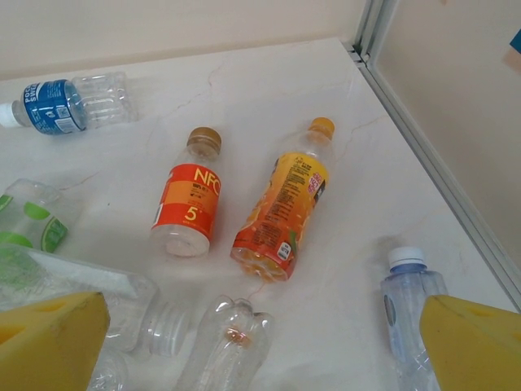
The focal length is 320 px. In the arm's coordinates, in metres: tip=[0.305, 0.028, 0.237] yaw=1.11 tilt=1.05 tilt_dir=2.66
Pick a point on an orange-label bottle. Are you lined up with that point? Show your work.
Orange-label bottle: at (189, 199)
Going straight down, the gripper lands at: (254, 371)
Offset right in the image ≈ -0.064 m
Offset up in the image ≈ 0.143 m
Image right, in the arm's axes = (cos(yaw), sin(yaw)) = (cos(1.11), sin(1.11)) = (0.445, 0.896)
Image up, in the arm's axes = (-sin(yaw), cos(yaw)) = (-0.896, 0.445)
Move = offset right × image right + offset up × image up = -0.064 × (0.445, 0.896) + 0.143 × (-0.896, 0.445) = (-0.157, 0.006) m
Target = tip + move = (0.305, 0.028) + (-0.157, 0.006) = (0.148, 0.034) m
Length of the move = √((-0.157)² + 0.006²) = 0.157 m
Lined up (within 0.02 m)? 0.157 ≥ 0.02, so no
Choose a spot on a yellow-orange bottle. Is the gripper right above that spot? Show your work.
Yellow-orange bottle: at (285, 204)
Going straight down, the gripper lands at: (254, 371)
Offset right in the image ≈ 0.027 m
Offset up in the image ≈ 0.141 m
Image right, in the arm's axes = (cos(yaw), sin(yaw)) = (cos(1.11), sin(1.11)) = (0.445, 0.896)
Image up, in the arm's axes = (-sin(yaw), cos(yaw)) = (-0.896, 0.445)
Move = offset right × image right + offset up × image up = 0.027 × (0.445, 0.896) + 0.141 × (-0.896, 0.445) = (-0.114, 0.087) m
Target = tip + move = (0.305, 0.028) + (-0.114, 0.087) = (0.191, 0.115) m
Length of the move = √((-0.114)² + 0.087²) = 0.143 m
Lined up (within 0.02 m)? 0.143 ≥ 0.02, so no
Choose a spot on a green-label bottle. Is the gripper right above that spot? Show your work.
Green-label bottle: at (28, 224)
Going straight down, the gripper lands at: (254, 371)
Offset right in the image ≈ -0.214 m
Offset up in the image ≈ 0.117 m
Image right, in the arm's axes = (cos(yaw), sin(yaw)) = (cos(1.11), sin(1.11)) = (0.445, 0.896)
Image up, in the arm's axes = (-sin(yaw), cos(yaw)) = (-0.896, 0.445)
Move = offset right × image right + offset up × image up = -0.214 × (0.445, 0.896) + 0.117 × (-0.896, 0.445) = (-0.200, -0.140) m
Target = tip + move = (0.305, 0.028) + (-0.200, -0.140) = (0.105, -0.112) m
Length of the move = √((-0.200)² + (-0.140)²) = 0.244 m
Lined up (within 0.02 m)? 0.244 ≥ 0.02, so no
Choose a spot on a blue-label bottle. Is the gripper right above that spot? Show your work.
Blue-label bottle: at (65, 102)
Going straight down, the gripper lands at: (254, 371)
Offset right in the image ≈ -0.232 m
Offset up in the image ≈ 0.281 m
Image right, in the arm's axes = (cos(yaw), sin(yaw)) = (cos(1.11), sin(1.11)) = (0.445, 0.896)
Image up, in the arm's axes = (-sin(yaw), cos(yaw)) = (-0.896, 0.445)
Move = offset right × image right + offset up × image up = -0.232 × (0.445, 0.896) + 0.281 × (-0.896, 0.445) = (-0.355, -0.083) m
Target = tip + move = (0.305, 0.028) + (-0.355, -0.083) = (-0.050, -0.055) m
Length of the move = √((-0.355)² + (-0.083)²) = 0.365 m
Lined up (within 0.02 m)? 0.365 ≥ 0.02, so no
